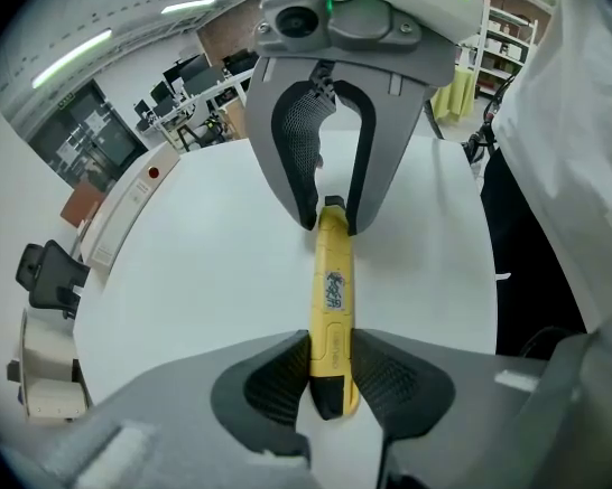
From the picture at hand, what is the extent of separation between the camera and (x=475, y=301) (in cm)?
8.5

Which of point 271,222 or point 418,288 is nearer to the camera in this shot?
point 418,288

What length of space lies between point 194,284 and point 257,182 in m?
0.141

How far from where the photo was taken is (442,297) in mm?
96

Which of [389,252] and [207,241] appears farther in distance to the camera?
[207,241]

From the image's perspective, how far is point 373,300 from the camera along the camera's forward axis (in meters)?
0.110

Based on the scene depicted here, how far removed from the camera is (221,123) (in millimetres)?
2110

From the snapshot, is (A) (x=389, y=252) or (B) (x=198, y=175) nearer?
(A) (x=389, y=252)

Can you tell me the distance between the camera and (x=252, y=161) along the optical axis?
239 mm

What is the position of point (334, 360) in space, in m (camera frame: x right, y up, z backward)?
(0.019, -0.084, -0.105)

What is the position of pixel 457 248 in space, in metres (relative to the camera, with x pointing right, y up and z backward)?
(0.123, -0.003, -0.106)

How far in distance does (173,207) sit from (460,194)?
39.8cm

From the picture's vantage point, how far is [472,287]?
0.090 m

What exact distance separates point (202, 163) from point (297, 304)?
0.330 m

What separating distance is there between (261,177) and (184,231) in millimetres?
127

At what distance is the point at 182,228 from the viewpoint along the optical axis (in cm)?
21.2

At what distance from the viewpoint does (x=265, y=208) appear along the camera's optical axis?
0.182m

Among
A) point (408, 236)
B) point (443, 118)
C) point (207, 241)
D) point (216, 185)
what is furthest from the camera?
point (443, 118)

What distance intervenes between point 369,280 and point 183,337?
18.1 centimetres

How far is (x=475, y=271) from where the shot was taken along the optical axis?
0.308ft

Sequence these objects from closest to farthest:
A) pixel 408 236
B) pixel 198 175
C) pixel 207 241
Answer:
pixel 408 236 < pixel 207 241 < pixel 198 175

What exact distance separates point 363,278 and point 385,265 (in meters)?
0.019

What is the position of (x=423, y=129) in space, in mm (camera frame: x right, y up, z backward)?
(1249, 1293, -1380)
